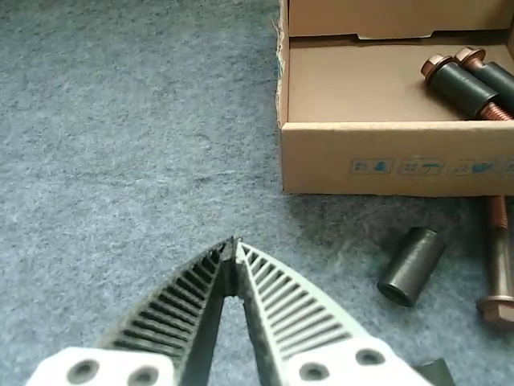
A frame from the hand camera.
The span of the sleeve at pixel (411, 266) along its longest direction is 0.04 meters.
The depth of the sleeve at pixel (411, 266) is 0.16 meters.
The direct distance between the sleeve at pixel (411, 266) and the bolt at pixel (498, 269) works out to 0.04 meters.
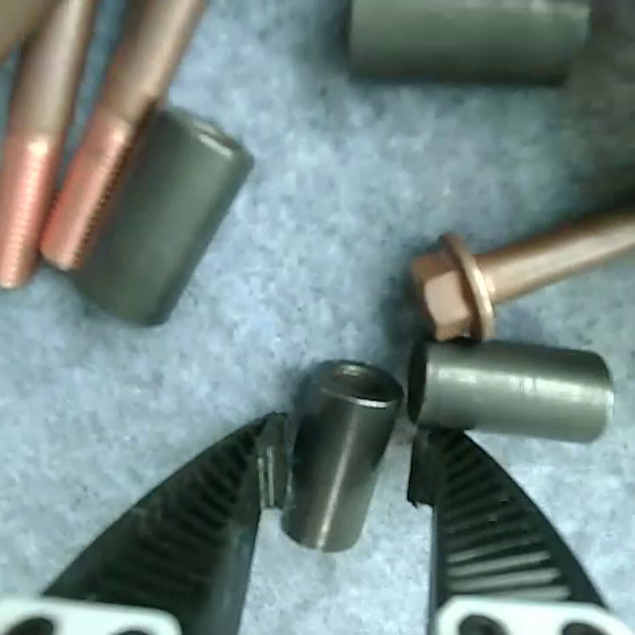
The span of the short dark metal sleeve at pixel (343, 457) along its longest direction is 0.04 meters.
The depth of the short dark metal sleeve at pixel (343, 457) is 0.11 meters.
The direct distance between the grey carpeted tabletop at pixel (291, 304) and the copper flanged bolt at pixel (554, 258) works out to 0.05 meters.
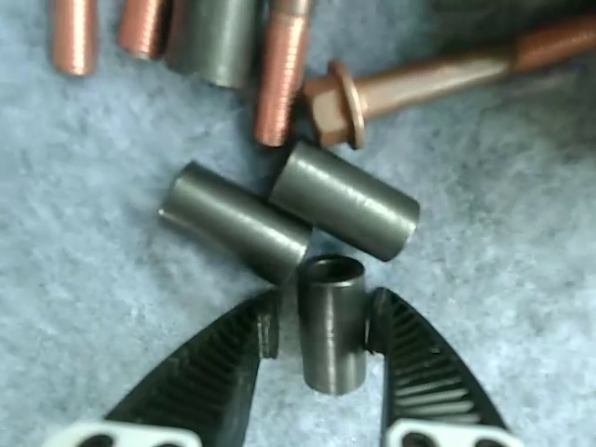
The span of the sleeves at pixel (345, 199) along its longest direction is 0.03 meters.
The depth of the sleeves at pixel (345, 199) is 0.10 meters.
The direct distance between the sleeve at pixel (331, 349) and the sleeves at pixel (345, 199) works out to 0.04 meters.
